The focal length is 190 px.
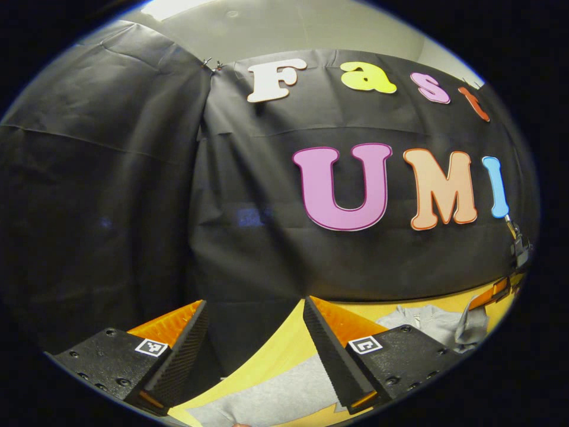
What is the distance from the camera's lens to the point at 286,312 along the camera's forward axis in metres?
0.666

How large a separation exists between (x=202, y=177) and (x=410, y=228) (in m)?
0.753

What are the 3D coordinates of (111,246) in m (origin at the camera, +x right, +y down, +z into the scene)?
(-0.372, 0.082, 0.278)

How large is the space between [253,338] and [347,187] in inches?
30.78

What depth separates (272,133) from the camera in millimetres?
629

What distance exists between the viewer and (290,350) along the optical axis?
0.378 metres

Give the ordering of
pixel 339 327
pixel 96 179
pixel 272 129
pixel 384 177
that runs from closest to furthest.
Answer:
pixel 339 327 < pixel 96 179 < pixel 384 177 < pixel 272 129

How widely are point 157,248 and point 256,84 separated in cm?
80.7

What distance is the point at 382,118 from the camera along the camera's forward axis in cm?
53.7

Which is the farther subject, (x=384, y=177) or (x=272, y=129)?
(x=272, y=129)

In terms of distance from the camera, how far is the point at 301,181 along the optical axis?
62.3 cm

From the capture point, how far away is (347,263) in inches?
24.17

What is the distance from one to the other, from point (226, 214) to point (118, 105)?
1.761 feet

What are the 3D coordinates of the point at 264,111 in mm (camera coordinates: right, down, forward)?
(-63, -445, 631)

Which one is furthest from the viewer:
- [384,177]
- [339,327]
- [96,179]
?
[384,177]

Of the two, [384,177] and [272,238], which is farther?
[272,238]

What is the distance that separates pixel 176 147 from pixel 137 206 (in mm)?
260

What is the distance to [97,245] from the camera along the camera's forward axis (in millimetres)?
244

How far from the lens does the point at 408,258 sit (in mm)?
546

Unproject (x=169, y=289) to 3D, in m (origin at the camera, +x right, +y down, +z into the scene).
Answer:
(-0.338, 0.264, 0.450)

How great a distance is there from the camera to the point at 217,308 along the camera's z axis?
62.6 cm

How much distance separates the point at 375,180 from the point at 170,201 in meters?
0.631

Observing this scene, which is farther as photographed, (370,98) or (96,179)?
(370,98)
